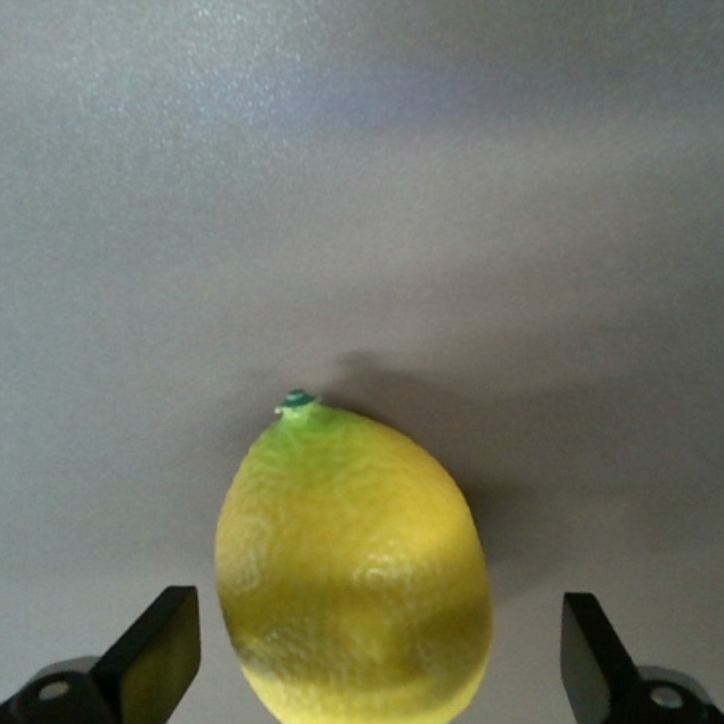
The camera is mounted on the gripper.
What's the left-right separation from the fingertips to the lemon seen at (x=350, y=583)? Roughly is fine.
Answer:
That's 3 mm left.
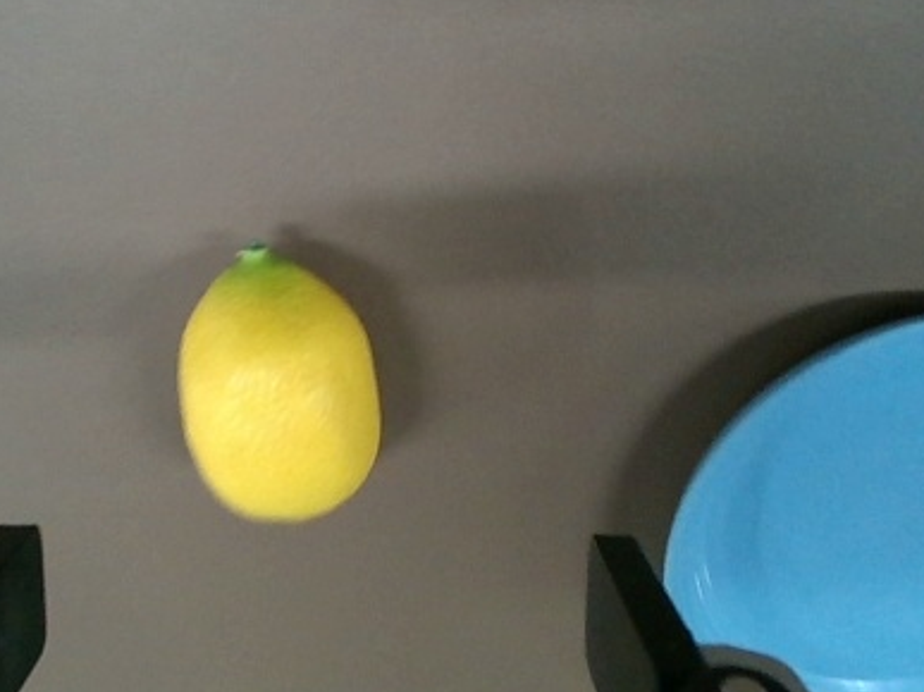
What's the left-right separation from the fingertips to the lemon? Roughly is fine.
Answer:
That's 17 mm left.
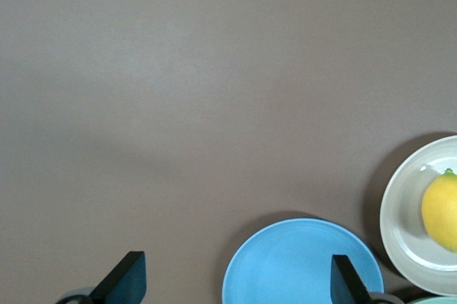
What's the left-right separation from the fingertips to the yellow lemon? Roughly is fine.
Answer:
That's 217 mm right.
